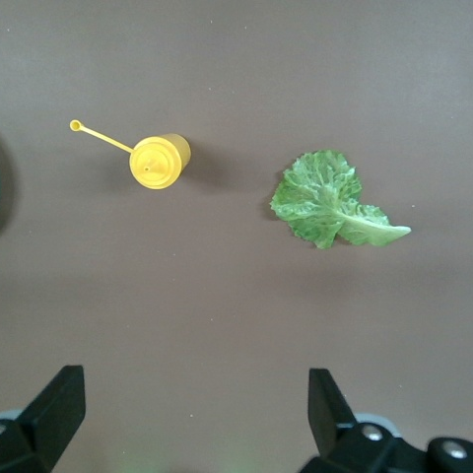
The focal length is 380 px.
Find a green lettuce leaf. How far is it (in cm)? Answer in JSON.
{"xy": [317, 192], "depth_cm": 48.3}
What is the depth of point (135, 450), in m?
0.615
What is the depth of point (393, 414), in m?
0.599
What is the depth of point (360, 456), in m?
0.095
